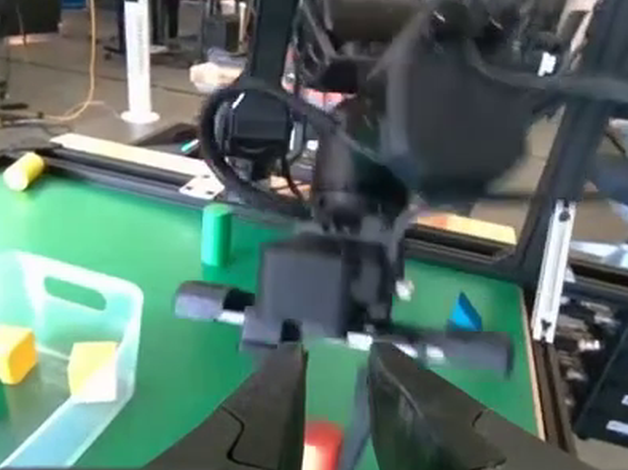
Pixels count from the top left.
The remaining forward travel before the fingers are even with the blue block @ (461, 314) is 362 mm.
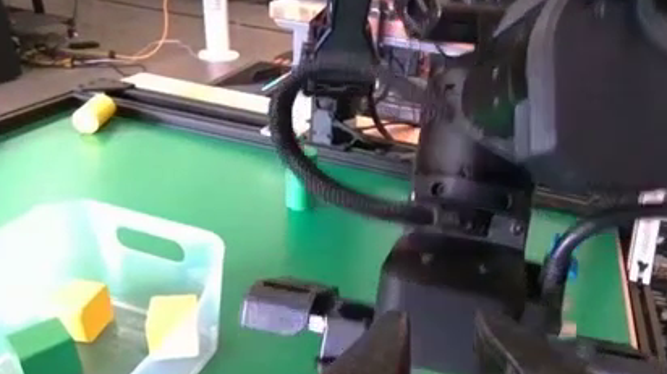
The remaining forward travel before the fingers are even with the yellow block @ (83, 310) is 210 mm.
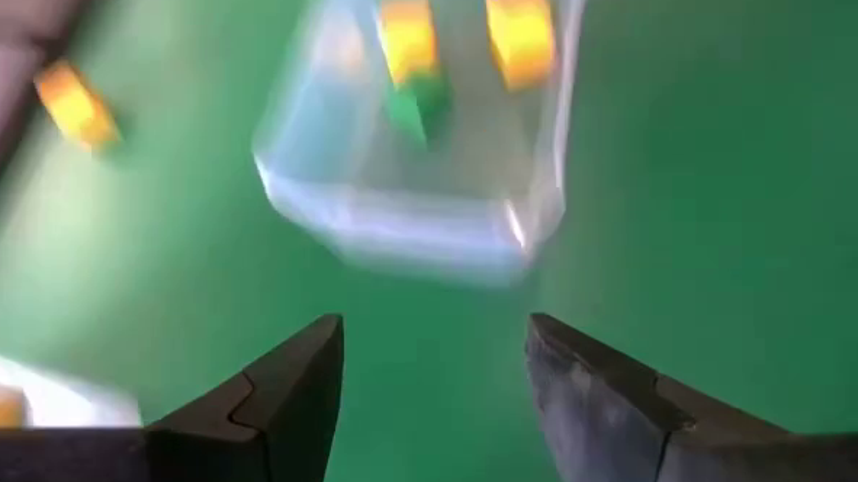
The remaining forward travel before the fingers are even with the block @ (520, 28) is 212 mm.
